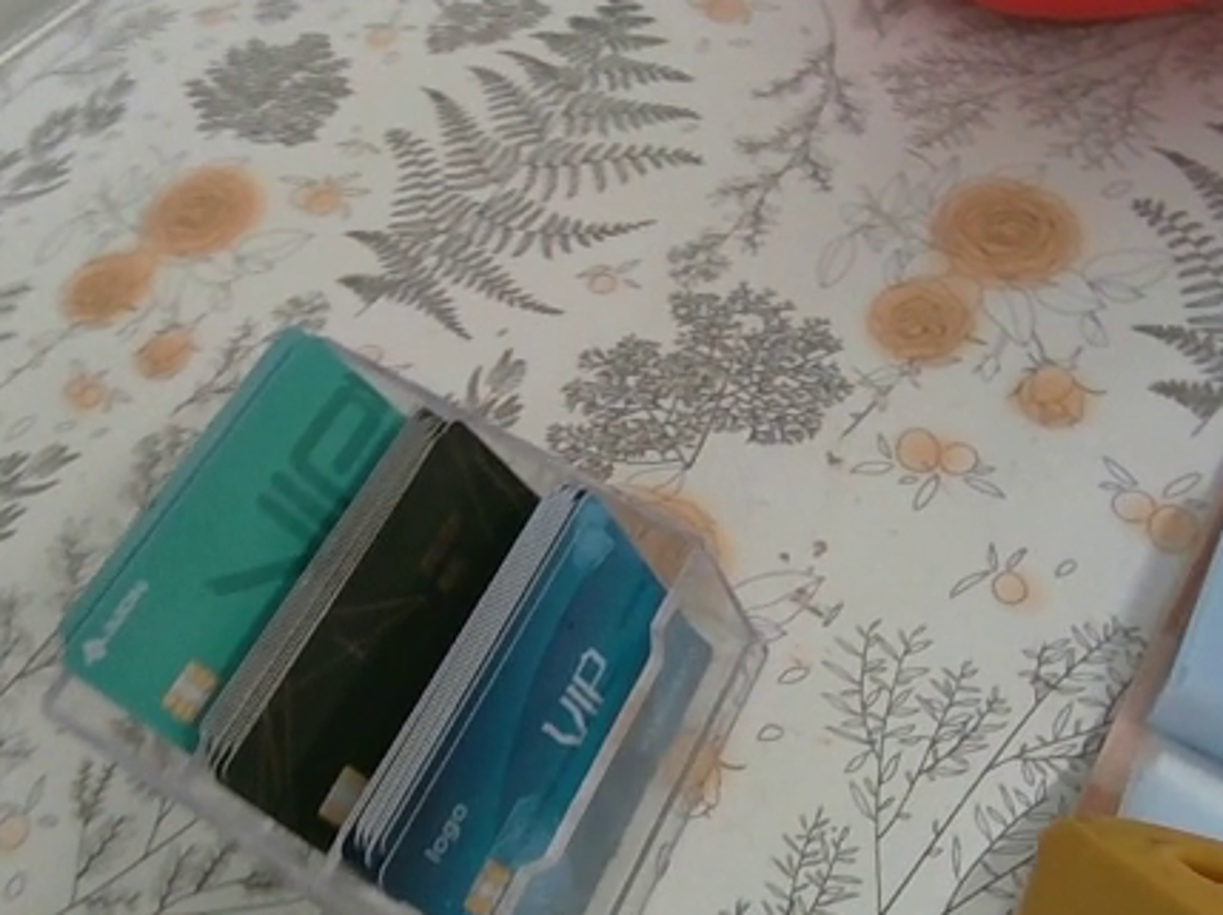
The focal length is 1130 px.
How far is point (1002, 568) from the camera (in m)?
0.275
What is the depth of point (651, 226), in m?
0.345
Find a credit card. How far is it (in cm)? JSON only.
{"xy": [186, 591], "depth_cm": 23.4}
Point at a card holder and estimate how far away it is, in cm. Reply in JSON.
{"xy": [565, 905], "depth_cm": 24.6}
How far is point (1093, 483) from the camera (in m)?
0.282
